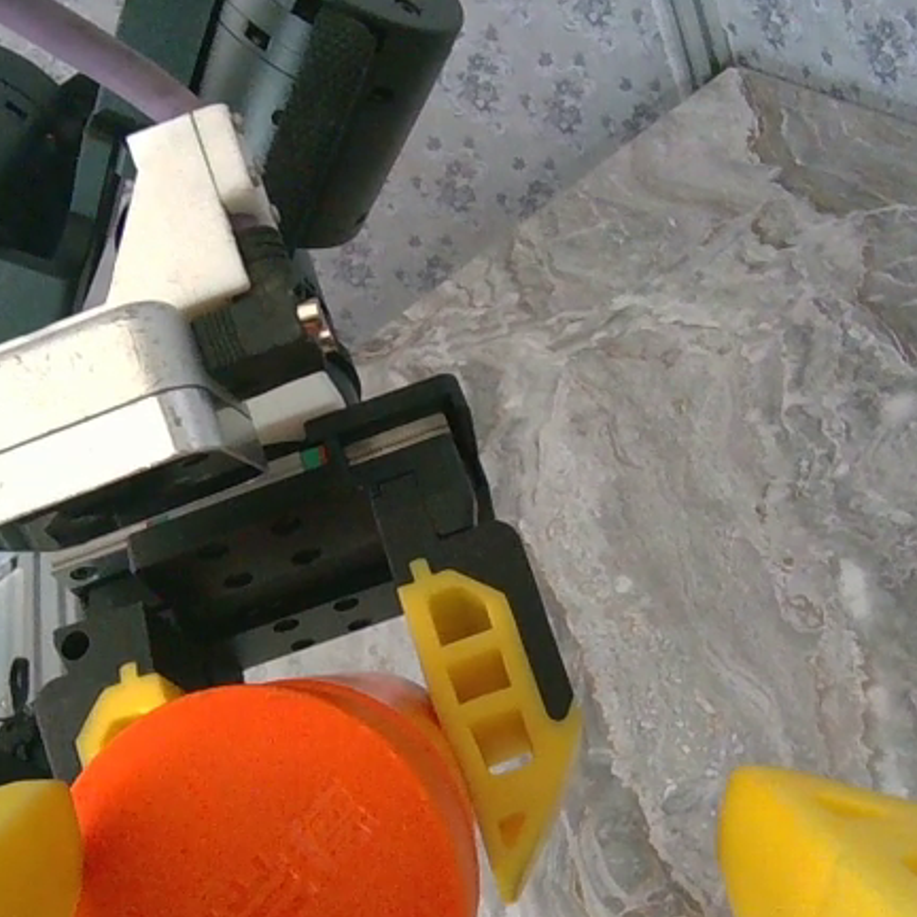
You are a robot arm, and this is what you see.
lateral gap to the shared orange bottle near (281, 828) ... Left: 1.3 centimetres.
